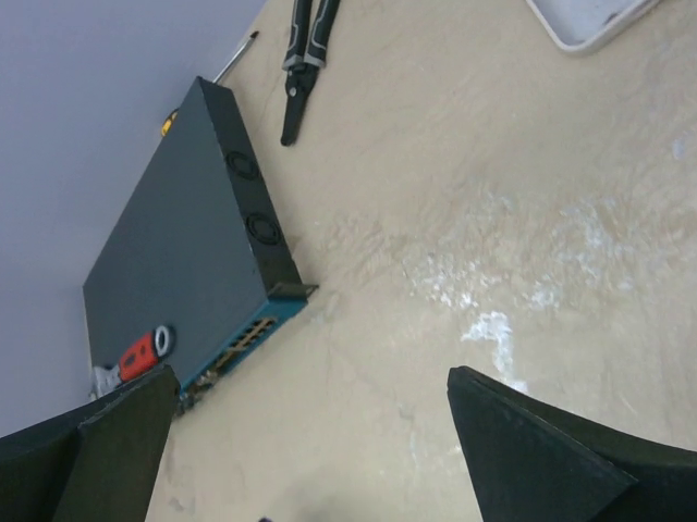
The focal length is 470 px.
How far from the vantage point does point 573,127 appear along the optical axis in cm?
26.9

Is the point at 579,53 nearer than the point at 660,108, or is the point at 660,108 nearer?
the point at 660,108

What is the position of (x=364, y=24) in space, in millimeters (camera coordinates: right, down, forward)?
(13, -196, 395)

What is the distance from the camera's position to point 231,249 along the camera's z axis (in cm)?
42.9

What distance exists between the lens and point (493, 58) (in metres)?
0.307

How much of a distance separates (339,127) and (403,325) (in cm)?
17.9

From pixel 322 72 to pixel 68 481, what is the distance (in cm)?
40.7

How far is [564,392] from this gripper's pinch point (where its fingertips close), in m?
0.174

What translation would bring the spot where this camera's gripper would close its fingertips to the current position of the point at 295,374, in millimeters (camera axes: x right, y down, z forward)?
(-36, 73, 270)

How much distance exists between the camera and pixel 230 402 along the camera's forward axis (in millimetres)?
489

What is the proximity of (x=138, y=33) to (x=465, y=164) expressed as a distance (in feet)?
1.307

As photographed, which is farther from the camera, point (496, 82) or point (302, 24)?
point (302, 24)

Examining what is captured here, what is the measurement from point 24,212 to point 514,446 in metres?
0.785

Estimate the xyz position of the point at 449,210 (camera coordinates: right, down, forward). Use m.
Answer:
(0.067, -0.034, 0.321)

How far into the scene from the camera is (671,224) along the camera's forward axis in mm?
233

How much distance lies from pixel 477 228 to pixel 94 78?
0.475m

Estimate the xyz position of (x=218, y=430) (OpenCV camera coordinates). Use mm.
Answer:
(-141, 183, 501)

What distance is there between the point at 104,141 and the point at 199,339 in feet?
1.096

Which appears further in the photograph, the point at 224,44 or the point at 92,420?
the point at 224,44

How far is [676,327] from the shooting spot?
0.747 ft

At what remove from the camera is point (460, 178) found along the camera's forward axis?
31.8 centimetres

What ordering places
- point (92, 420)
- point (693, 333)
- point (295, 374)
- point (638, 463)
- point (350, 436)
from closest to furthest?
point (638, 463) → point (92, 420) → point (693, 333) → point (350, 436) → point (295, 374)

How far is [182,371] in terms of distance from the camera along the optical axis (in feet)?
1.572

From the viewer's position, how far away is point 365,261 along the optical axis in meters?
0.370

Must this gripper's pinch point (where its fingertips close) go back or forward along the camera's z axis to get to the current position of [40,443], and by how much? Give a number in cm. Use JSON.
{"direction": "back", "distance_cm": 7.0}

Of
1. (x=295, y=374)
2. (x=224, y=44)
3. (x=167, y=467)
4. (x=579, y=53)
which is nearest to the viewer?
(x=579, y=53)

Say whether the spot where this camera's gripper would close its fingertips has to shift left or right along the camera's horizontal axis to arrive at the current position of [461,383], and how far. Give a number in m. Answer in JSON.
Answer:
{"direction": "right", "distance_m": 0.043}
